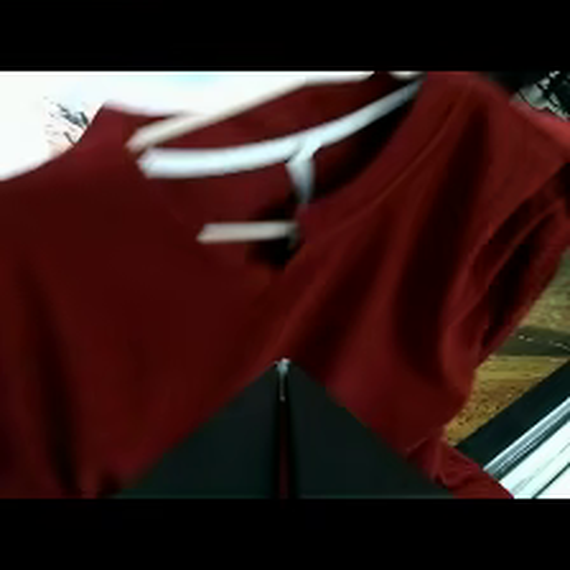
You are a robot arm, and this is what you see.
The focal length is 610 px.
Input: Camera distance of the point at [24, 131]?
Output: approximately 879 millimeters
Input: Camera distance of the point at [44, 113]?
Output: approximately 905 millimeters
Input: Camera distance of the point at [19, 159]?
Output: approximately 855 millimeters
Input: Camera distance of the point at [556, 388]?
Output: approximately 856 millimeters
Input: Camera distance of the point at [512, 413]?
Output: approximately 817 millimeters
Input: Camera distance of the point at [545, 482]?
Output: approximately 776 millimeters
